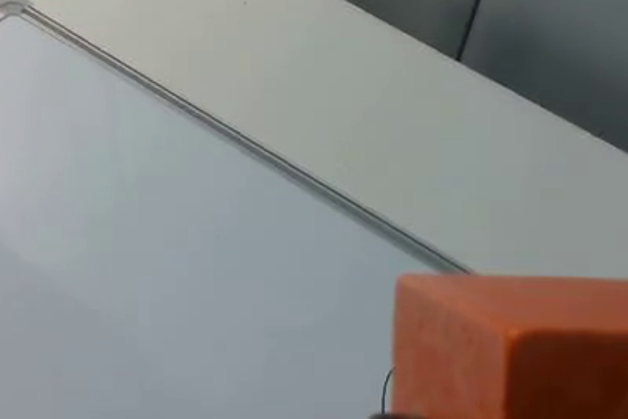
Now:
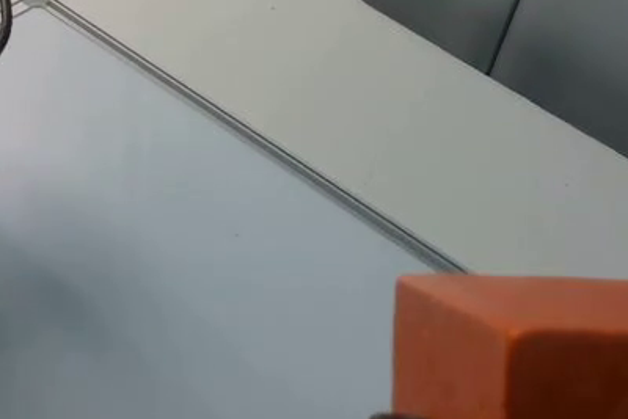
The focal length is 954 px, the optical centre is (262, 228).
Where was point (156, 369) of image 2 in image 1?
[145, 363]
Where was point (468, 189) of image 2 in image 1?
[441, 173]
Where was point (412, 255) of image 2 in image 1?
[388, 240]
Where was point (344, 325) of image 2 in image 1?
[325, 312]
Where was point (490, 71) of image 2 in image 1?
[460, 56]
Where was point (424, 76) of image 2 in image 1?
[395, 64]
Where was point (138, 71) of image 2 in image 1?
[116, 73]
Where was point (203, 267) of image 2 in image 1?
[186, 263]
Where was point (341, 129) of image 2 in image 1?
[315, 121]
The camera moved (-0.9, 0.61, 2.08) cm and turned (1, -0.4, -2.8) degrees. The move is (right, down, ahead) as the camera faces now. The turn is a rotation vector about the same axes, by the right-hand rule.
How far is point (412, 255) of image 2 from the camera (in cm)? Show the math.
Same point in image 1: (388, 240)
Lens distortion: small
Corrected for the turn = (388, 240) rotated by (-1, 0.4, 2.8) degrees = (394, 263)
Disparity in x = 394 - 412 = -18 px
Pixels from centre = 394 - 262 = 132 px
Depth = (focal length * move right - pixels from centre * move ahead) / disparity = (954 * (-0.9) - 132 * 2.08) / (-18) = (-858.6 - 274.56) / (-18) = -1133.16 / (-18) = 63.0 cm
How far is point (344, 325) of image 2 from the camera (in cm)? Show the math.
Same point in image 1: (325, 312)
Lens distortion: small
Corrected for the turn = (325, 312) rotated by (-1, 0.4, 2.8) degrees = (327, 332)
Disparity in x = 327 - 344 = -17 px
Pixels from centre = 327 - 262 = 65 px
Depth = (focal length * move right - pixels from centre * move ahead) / disparity = (954 * (-0.9) - 65 * 2.08) / (-17) = (-858.6 - 135.2) / (-17) = -993.8 / (-17) = 58.5 cm
